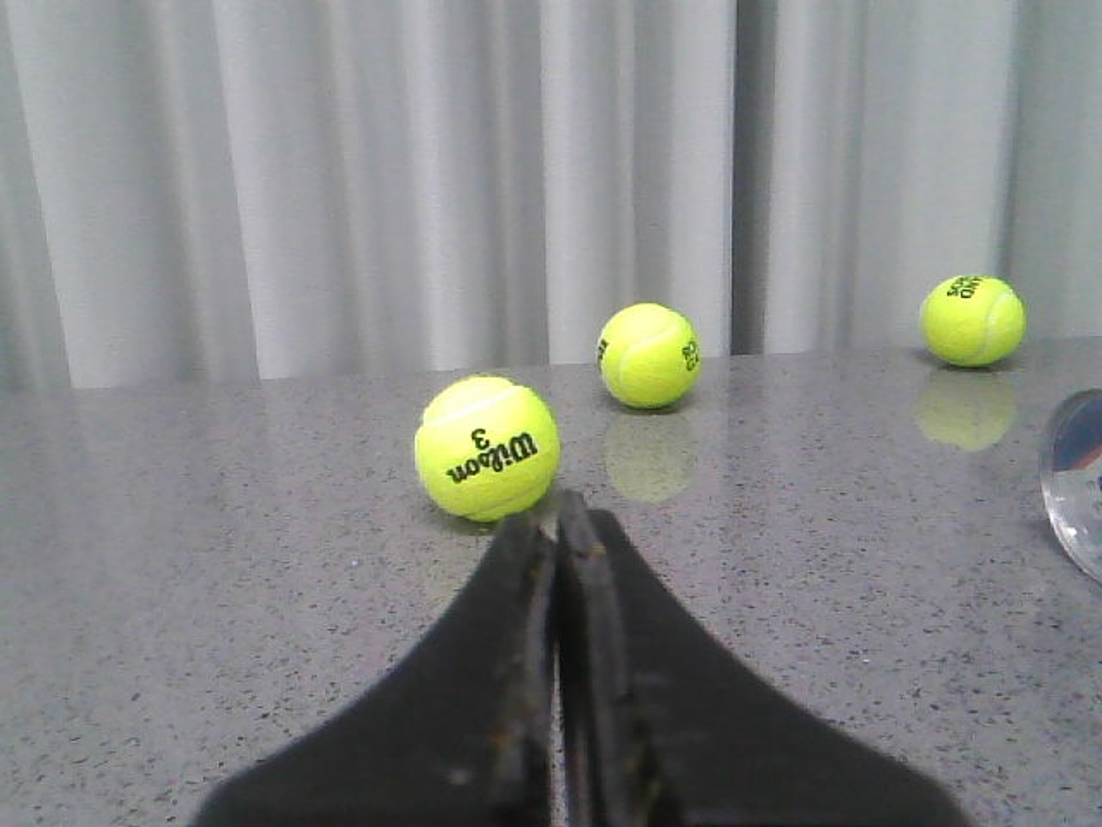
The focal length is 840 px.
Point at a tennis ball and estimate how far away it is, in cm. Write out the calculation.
Pixel: (488, 435)
Edge pixels: (487, 376), (487, 521)
Span in pixels = 521 - 376 = 145 px
Real span ≈ 6.7 cm
Depth = focal length * real span / span in pixels = 840 * 6.7 / 145 = 38.8 cm
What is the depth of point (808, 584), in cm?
33.6
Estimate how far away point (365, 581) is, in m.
0.353
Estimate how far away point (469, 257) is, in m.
0.667
